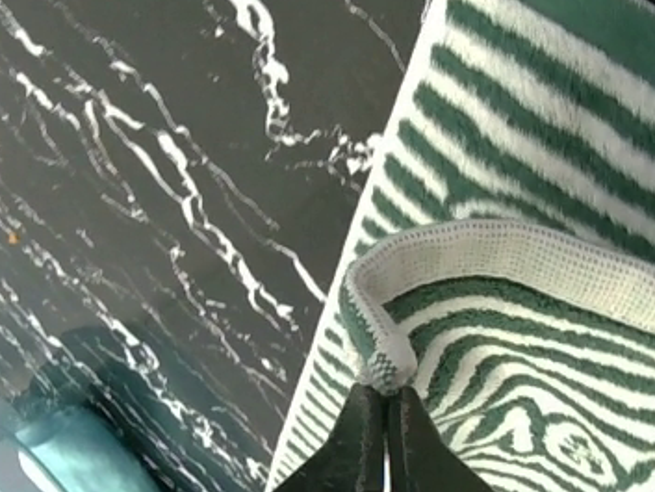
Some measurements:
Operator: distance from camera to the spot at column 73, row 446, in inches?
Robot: Approximately 25.7 in.
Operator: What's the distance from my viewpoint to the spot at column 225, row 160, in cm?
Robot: It's about 33.8 cm away.
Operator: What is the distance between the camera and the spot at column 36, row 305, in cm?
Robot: Looks like 64.9 cm.
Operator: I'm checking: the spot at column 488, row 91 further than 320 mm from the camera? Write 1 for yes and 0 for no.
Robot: 0
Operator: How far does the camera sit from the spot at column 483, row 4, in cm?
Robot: It's about 20.6 cm away.
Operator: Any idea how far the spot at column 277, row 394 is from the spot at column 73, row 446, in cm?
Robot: Approximately 31.2 cm.
